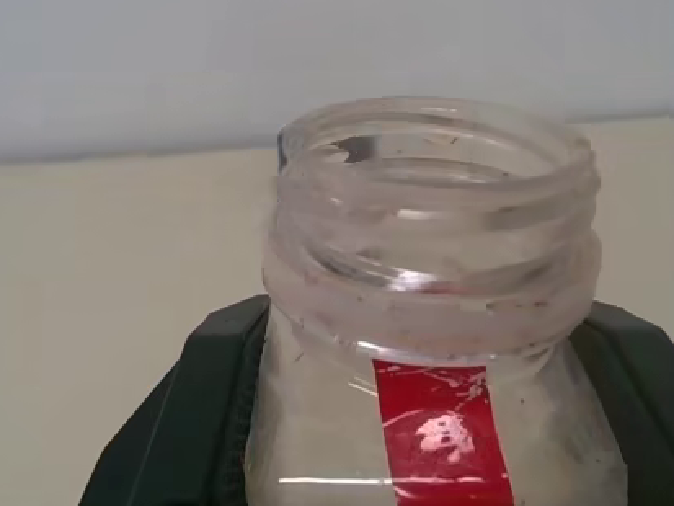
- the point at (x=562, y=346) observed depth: 75 millimetres
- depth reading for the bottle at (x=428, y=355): 69 millimetres
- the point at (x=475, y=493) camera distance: 61 millimetres
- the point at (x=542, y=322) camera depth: 71 millimetres
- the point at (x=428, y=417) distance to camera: 67 millimetres
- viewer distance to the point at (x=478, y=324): 69 millimetres
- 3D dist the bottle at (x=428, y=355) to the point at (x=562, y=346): 17 millimetres
